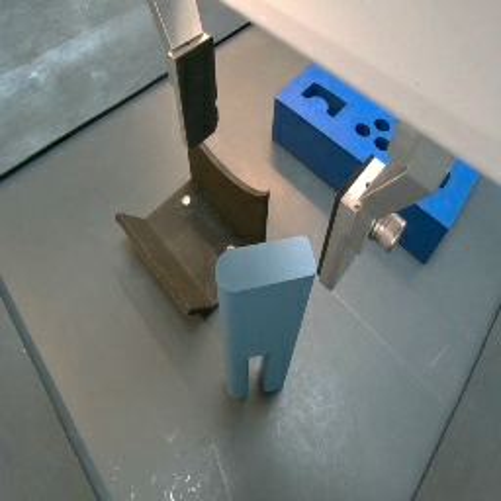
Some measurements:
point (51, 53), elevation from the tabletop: 0.059 m
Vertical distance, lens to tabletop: 0.285 m
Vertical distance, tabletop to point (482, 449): 0.029 m
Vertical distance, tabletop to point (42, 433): 0.020 m
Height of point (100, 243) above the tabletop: 0.000 m
